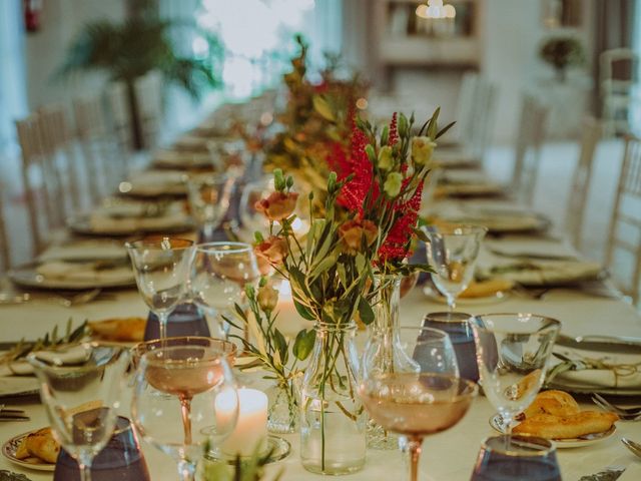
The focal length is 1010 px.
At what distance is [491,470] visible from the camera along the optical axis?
3.05ft

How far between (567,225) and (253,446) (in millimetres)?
3210

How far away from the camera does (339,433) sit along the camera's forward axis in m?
1.14

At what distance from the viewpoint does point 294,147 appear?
2646 mm

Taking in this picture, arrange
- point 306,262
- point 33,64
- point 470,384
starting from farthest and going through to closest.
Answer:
point 33,64 > point 306,262 > point 470,384

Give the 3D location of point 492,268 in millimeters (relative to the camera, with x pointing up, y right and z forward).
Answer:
(-57, 357, 2104)

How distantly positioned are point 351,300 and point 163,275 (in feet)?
1.27

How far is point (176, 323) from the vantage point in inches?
58.4

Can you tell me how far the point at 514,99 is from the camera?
1130cm

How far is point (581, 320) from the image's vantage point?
71.5 inches

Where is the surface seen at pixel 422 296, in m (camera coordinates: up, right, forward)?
(-0.11, 0.20, 1.97)

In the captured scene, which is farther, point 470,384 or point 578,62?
point 578,62

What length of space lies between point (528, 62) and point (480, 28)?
31.4 inches

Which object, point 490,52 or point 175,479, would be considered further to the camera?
point 490,52

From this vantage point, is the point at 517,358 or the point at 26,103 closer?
the point at 517,358

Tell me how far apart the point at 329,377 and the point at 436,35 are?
32.8 feet

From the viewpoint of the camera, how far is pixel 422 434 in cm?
90

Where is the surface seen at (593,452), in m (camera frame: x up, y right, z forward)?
(-0.25, 0.32, 1.20)

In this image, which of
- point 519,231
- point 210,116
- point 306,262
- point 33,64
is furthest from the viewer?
point 33,64

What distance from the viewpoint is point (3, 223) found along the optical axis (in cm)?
334

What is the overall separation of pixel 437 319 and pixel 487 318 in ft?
0.89

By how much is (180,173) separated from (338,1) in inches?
304

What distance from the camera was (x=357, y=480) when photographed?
1116 millimetres
